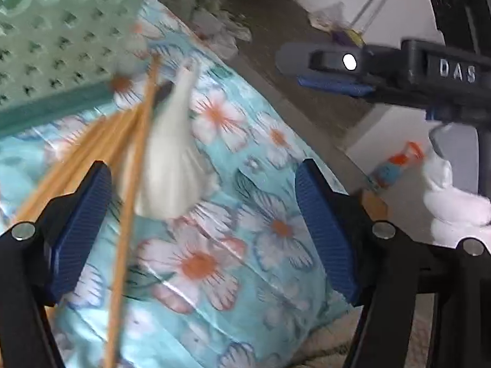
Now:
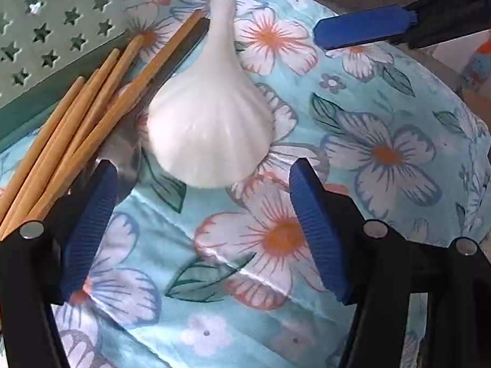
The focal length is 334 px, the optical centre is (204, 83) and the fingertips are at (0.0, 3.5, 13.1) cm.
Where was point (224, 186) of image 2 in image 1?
[161, 220]
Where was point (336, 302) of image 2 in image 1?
[227, 320]
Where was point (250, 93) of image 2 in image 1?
[193, 155]
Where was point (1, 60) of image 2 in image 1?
[21, 73]
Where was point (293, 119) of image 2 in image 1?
[219, 184]
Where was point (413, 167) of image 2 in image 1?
[299, 242]
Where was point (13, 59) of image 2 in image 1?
[29, 75]
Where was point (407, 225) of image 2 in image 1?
[285, 281]
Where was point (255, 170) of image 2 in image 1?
[184, 214]
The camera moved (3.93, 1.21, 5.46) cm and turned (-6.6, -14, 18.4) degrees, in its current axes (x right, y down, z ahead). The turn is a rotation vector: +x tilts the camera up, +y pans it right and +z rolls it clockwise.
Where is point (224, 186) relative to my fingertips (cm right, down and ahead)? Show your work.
Match in image 1: (161, 220)
Lens distortion: small
With the camera's turn undone = (161, 220) rotated by (6.6, 14, -18.4) degrees = (280, 172)
Shift in x = 280 - 224 = 56 px
Pixels from centre = 280 - 204 = 76 px
Depth = (focal length × move right - pixels from centre × move ahead) / shift = (334 × 3.93 - 76 × 5.46) / 56 = (1312.62 - 414.96) / 56 = 897.66 / 56 = 16.0 cm
Right of the camera ≈ 1.0 cm
Down from the camera ≈ 5.2 cm
From the fingertips = (right, down, depth) - fingertips = (1.0, 5.2, 16.0) - (0.0, 3.5, 13.1) = (1.0, 1.7, 2.9) cm
Is that point where the fingertips would close? no
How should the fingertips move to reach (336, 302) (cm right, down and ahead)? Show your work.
Match in image 1: (227, 320)
Lens distortion: too large to triangulate
Depth by eye ≈ 11.6 cm
Right of the camera ≈ 5.9 cm
Down from the camera ≈ 9.8 cm
From the fingertips = (right, down, depth) - fingertips = (5.9, 9.8, 11.6) - (0.0, 3.5, 13.1) = (5.9, 6.3, -1.5) cm
Is that point where the fingertips would close? no
